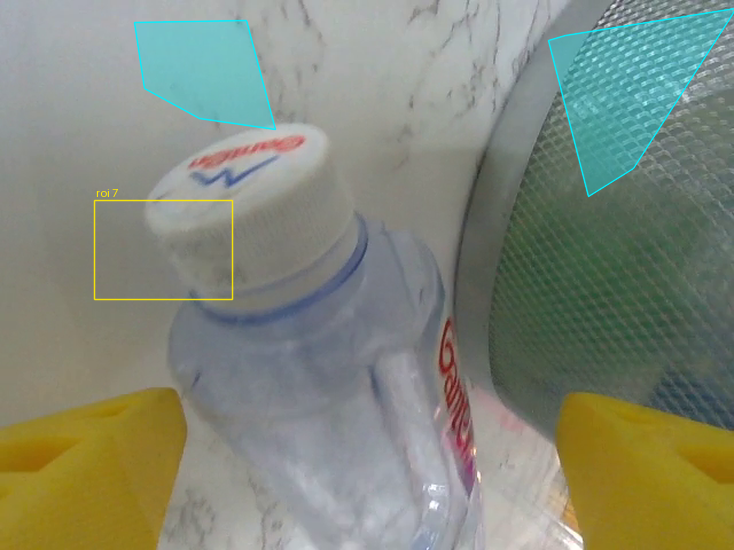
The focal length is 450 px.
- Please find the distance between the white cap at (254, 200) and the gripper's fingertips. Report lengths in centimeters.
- 5.4 cm.
